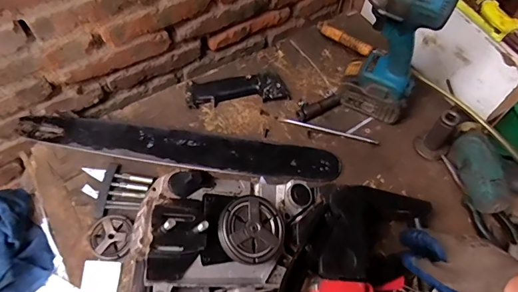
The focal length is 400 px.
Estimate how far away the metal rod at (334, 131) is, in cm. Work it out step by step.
Endpoints: (278, 118), (379, 142)
Physical size ≈ 17.5 cm
Size in the image = √((379 - 278)² + (142 - 118)²) = 104 px
Distance from the camera = focal length · physical size / size in the image = 400 · 17.5 / 104 = 67.3 cm
